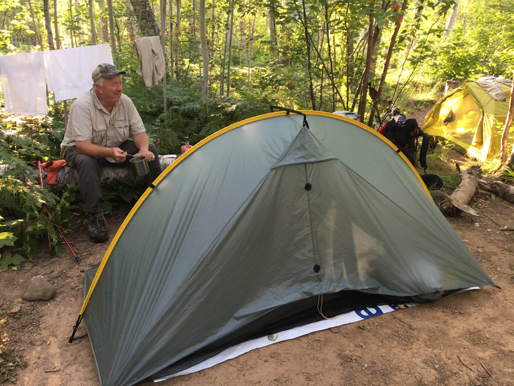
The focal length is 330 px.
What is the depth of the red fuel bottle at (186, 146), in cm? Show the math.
Endpoints: (187, 136), (181, 154)
Physical size ≈ 24.4 cm
Size in pixels = sqrt((187 - 181)^2 + (154 - 136)^2) = 19 px
Depth = focal length * physical size / size in pixels = 330 * 24.4 / 19 = 423.8 cm
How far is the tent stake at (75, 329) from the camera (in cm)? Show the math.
Endpoints: (80, 314), (71, 343)
Physical size ≈ 22.0 cm
Size in pixels = sqrt((80 - 71)^2 + (343 - 314)^2) = 30 px
Depth = focal length * physical size / size in pixels = 330 * 22.0 / 30 = 242.0 cm
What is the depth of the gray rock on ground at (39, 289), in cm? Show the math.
Endpoints: (22, 292), (56, 292)
Physical size ≈ 29.3 cm
Size in pixels = 56 - 22 = 34 px
Depth = focal length * physical size / size in pixels = 330 * 29.3 / 34 = 284.4 cm
